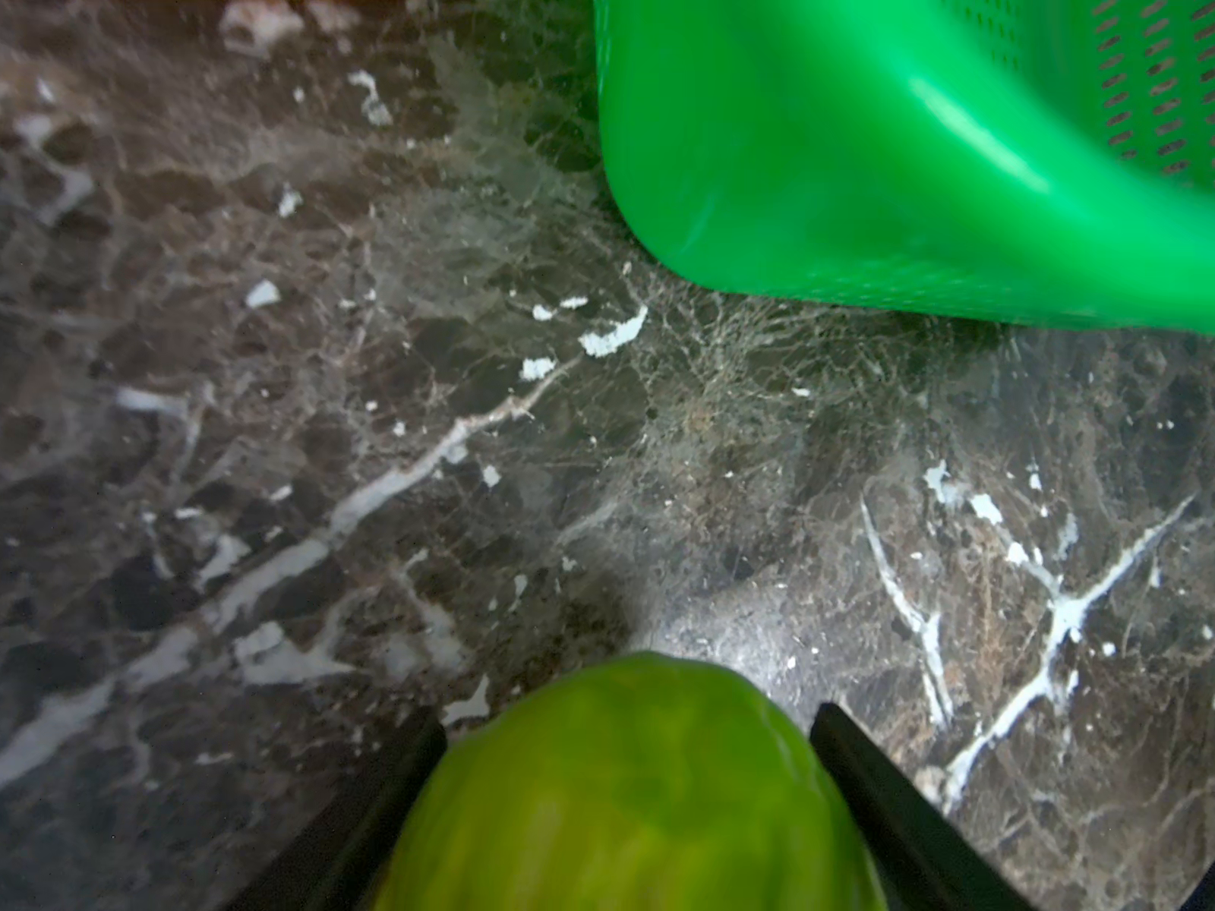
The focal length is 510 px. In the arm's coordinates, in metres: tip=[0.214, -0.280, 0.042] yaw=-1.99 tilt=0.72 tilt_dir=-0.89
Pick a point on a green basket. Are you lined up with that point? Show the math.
Green basket: at (1052, 162)
Going straight down, the gripper lands at: (577, 687)
Offset right in the image ~ 0.019 m
Offset up in the image ~ 0.069 m
Image right, in the arm's axes = (cos(yaw), sin(yaw)) = (cos(-1.99), sin(-1.99)) = (-0.407, -0.913)
Image up, in the arm's axes = (-sin(yaw), cos(yaw)) = (0.913, -0.407)
Move = offset right * image right + offset up * image up = 0.019 * (-0.407, -0.913) + 0.069 * (0.913, -0.407) = (0.055, -0.045) m
Goal = tip + move = (0.214, -0.280) + (0.055, -0.045) = (0.269, -0.325) m
Distance to move = sqrt(0.055**2 + (-0.045)**2) = 0.071 m
Lined up (within 0.02 m)? 0.071 >= 0.02, so no
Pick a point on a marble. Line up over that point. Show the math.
Marble: at (343, 447)
Going straight down, the gripper lands at: (577, 687)
Offset right in the image ~ -0.054 m
Offset up in the image ~ 0.052 m
Image right, in the arm's axes = (cos(yaw), sin(yaw)) = (cos(-1.99), sin(-1.99)) = (-0.407, -0.913)
Image up, in the arm's axes = (-sin(yaw), cos(yaw)) = (0.913, -0.407)
Move = offset right * image right + offset up * image up = -0.054 * (-0.407, -0.913) + 0.052 * (0.913, -0.407) = (0.069, 0.028) m
Goal = tip + move = (0.214, -0.280) + (0.069, 0.028) = (0.283, -0.252) m
Distance to move = sqrt(0.069**2 + 0.028**2) = 0.074 m
Lined up to begin with (within 0.02 m)? 0.074 >= 0.02, so no
